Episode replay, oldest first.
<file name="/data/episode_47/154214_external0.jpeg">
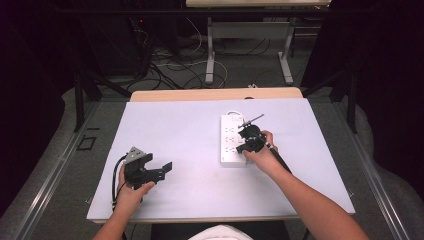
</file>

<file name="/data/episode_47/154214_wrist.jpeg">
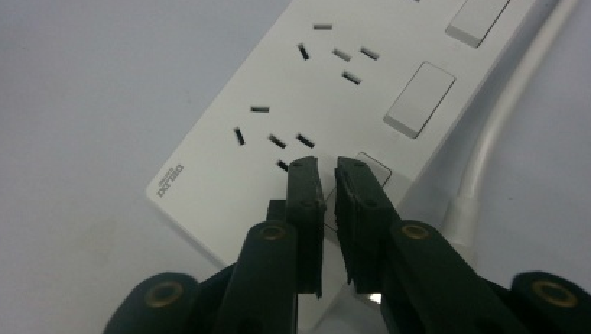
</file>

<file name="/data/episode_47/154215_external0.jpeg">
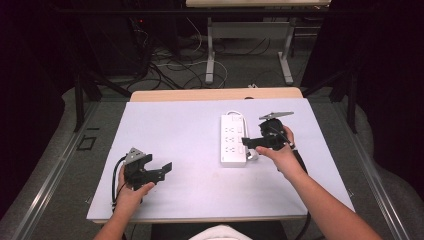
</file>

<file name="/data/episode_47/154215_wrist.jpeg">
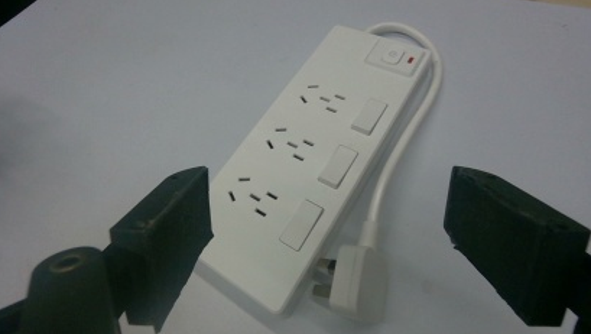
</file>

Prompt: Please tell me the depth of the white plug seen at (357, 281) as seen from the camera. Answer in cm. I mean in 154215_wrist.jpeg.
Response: 15.7 cm

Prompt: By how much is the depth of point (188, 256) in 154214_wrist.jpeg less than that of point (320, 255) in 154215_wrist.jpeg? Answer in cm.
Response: 4.1 cm

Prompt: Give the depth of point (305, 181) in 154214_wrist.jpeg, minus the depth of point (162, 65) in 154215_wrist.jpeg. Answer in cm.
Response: -23.3 cm

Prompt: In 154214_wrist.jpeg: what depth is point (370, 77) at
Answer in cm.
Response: 12.3 cm

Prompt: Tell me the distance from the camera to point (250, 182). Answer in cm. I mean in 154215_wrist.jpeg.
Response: 20.7 cm

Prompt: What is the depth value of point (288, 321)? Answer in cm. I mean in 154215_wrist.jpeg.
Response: 18.6 cm

